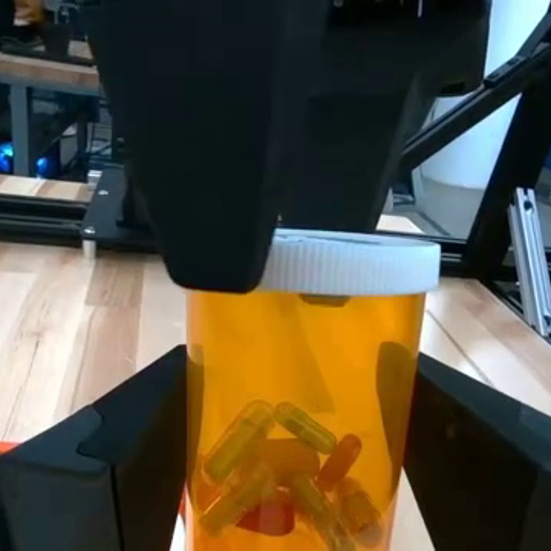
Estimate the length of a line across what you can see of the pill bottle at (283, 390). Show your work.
Actual size ≈ 3.8 cm
Endpoints: (189, 389), (412, 392)
Size in pixels = √((412 - 189)² + (392 - 389)²) = 223 px
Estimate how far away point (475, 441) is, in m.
0.068
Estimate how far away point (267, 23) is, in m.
0.052
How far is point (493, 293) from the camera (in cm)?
53.4
